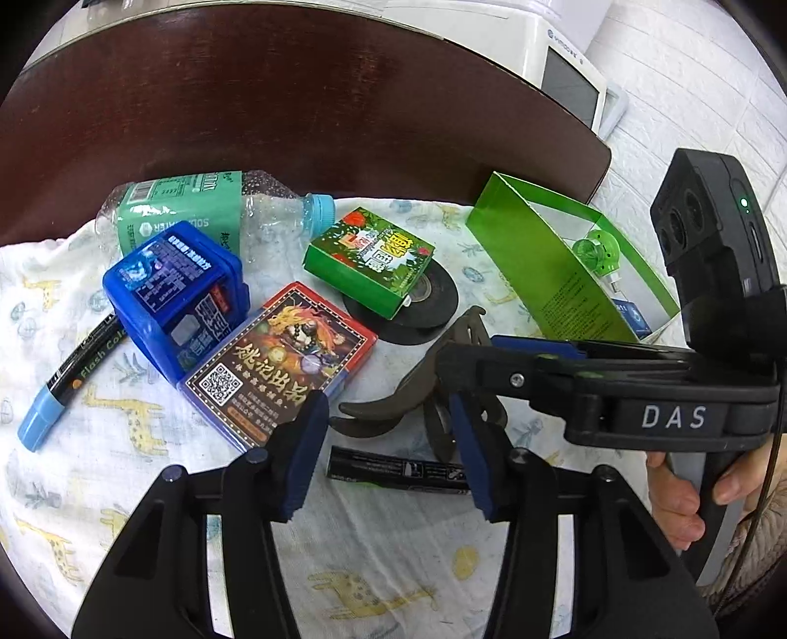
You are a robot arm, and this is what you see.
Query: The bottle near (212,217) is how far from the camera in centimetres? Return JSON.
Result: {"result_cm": 12.8}
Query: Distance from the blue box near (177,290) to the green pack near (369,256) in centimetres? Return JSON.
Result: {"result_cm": 9.9}
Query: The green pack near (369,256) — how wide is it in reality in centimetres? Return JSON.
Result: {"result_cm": 5.9}
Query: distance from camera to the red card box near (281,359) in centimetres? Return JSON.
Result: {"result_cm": 12.9}
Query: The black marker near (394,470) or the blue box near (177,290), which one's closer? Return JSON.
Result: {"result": "blue box"}
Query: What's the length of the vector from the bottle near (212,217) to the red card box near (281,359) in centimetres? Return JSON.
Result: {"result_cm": 8.3}
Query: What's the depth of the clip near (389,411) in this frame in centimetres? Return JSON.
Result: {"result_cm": 11.7}
